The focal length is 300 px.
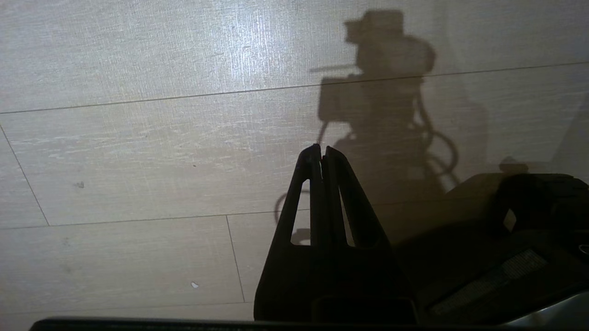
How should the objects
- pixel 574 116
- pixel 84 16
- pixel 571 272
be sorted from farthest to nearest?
pixel 574 116, pixel 84 16, pixel 571 272

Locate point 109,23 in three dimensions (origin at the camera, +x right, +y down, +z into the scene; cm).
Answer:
(-24.2, -18.8, 38.5)

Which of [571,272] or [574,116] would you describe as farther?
[574,116]

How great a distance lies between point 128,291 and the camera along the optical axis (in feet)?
1.86

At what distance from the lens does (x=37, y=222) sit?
0.51 m

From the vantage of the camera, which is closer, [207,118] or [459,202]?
[207,118]

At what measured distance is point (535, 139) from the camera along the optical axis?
17.17 inches

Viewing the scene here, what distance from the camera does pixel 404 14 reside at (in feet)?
1.23

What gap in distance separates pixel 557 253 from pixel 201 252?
19.04 inches

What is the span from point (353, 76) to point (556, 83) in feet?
0.91

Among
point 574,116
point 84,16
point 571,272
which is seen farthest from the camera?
point 574,116

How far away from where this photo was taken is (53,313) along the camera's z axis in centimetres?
59.7

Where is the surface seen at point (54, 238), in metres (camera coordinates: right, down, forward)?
(-0.427, 0.126, 0.524)

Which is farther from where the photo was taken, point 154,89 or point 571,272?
point 154,89

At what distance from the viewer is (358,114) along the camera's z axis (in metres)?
0.43

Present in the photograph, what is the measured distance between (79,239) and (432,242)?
610 mm

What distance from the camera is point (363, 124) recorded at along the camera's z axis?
43.2 cm

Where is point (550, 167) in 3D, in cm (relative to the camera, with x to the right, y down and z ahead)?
(38.9, -0.1, 45.2)

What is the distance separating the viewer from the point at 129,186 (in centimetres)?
47.8

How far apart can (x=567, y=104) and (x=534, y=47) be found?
0.10m

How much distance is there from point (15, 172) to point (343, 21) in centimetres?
55.4

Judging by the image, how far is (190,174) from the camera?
467 millimetres

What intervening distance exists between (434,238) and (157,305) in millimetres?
531
